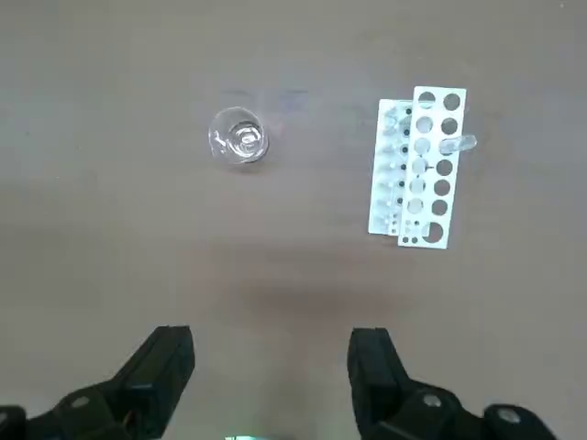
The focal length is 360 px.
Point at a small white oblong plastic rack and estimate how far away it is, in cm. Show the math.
Position in the image: (431, 173)
Opposite edges: (423, 247), (440, 88)
Apparent size = √((440 - 423)² + (247 - 88)²) = 160 px
True size ≈ 21.8 cm
Distance = focal length · true size / apparent size = 360 · 21.8 / 160 = 49.0 cm
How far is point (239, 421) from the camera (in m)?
0.66
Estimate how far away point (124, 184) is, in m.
0.60
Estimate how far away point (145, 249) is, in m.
0.61
